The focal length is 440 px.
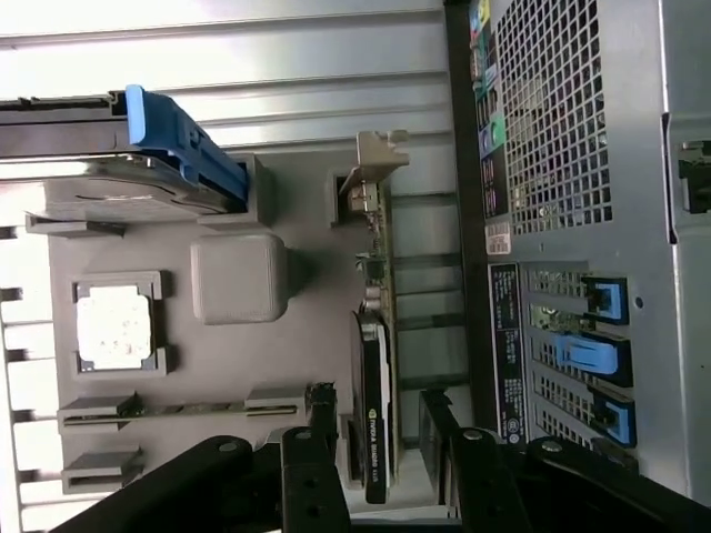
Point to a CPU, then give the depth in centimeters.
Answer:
(112, 327), 25.9 centimeters

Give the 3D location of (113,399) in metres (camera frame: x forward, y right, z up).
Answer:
(0.266, -0.148, -0.078)

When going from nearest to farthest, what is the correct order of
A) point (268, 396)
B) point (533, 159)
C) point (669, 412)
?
1. point (669, 412)
2. point (533, 159)
3. point (268, 396)

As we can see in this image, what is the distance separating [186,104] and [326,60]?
0.09 m

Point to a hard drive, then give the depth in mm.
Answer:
(100, 134), 127 mm

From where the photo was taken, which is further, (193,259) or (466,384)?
(466,384)

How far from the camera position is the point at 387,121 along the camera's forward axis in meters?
0.28

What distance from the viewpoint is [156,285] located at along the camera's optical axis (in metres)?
0.26

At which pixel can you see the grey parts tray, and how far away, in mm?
(239, 365), 277 mm

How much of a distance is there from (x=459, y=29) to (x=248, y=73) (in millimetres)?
134

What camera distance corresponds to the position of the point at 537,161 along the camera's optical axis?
0.641ft

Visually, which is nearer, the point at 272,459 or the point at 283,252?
the point at 272,459

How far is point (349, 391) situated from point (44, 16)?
30.9cm

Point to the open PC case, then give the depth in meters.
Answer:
[554, 111], 0.175 meters

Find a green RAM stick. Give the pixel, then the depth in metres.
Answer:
[178, 409], 0.263 metres

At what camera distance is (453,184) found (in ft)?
0.93

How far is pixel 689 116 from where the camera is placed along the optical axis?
117 millimetres

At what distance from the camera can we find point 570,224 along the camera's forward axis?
0.17m

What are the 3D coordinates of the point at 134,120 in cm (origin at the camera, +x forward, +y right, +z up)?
(11.8, -6.0, 4.1)

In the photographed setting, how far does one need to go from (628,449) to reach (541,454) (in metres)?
0.07

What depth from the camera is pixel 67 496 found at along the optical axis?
28.5 centimetres

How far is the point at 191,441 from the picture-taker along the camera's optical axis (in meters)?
0.27

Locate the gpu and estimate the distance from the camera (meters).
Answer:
(376, 354), 0.205 meters
